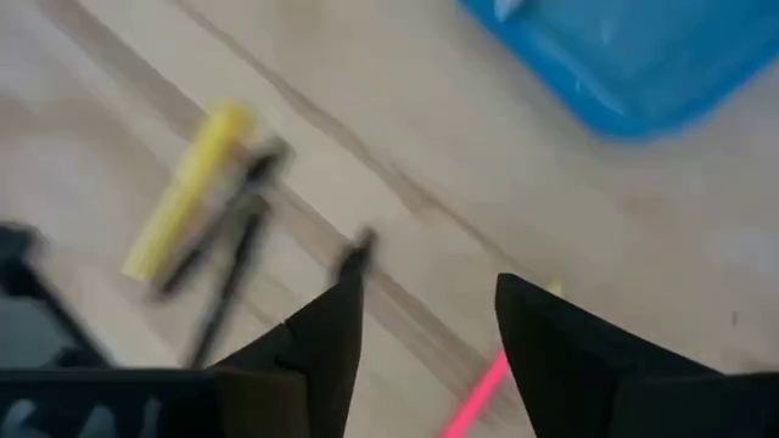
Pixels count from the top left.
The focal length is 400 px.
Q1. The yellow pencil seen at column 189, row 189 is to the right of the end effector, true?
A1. No

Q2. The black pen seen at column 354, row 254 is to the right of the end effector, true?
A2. No

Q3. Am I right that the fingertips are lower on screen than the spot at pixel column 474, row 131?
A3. Yes

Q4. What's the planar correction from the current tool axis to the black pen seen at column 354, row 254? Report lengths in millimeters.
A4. 31 mm to the left, 38 mm down

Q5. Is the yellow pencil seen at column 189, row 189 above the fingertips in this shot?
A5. Yes

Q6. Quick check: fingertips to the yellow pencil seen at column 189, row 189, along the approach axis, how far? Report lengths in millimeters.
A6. 141 mm

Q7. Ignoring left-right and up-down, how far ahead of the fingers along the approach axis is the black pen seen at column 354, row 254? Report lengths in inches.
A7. 4.0 in

